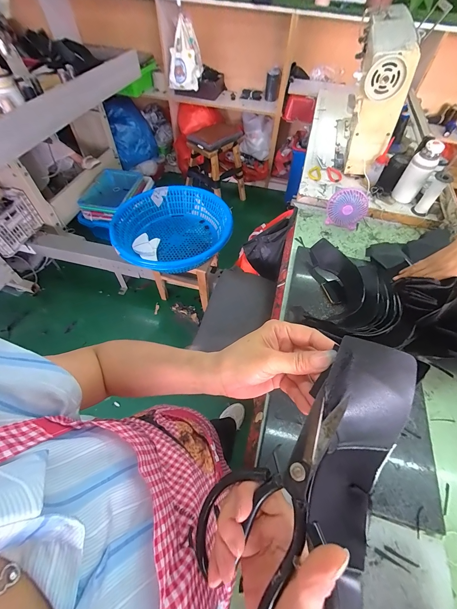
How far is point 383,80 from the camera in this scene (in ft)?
2.427

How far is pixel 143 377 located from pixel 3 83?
1.544m

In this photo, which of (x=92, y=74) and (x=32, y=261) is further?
(x=32, y=261)

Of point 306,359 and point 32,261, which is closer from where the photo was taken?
point 306,359

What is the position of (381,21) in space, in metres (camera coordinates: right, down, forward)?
(0.546, -1.009, 0.857)

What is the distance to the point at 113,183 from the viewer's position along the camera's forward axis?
1.820m

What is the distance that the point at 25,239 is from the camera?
151.5 centimetres

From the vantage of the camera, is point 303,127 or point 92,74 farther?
point 303,127

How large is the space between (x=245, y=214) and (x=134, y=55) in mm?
1293

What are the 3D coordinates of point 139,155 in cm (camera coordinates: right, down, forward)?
(-72.1, -122.9, 209.5)

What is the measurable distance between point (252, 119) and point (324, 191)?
1396 millimetres

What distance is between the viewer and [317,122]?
133.8 centimetres

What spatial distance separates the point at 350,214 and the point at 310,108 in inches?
49.91

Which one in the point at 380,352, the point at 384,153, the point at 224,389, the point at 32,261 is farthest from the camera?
the point at 32,261

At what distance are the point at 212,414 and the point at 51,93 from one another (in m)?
1.910

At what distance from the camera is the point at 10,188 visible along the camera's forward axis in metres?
1.440

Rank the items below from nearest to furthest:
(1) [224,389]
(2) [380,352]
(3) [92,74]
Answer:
(2) [380,352]
(1) [224,389]
(3) [92,74]

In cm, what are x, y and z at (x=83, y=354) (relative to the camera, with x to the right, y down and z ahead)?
(-19.1, 6.5, 35.5)

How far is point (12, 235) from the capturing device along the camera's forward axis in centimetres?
145.6

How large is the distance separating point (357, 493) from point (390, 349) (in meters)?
0.177

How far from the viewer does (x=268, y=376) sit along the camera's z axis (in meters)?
0.244

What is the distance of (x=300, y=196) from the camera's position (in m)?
0.986

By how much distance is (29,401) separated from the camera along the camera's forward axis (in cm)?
25.0
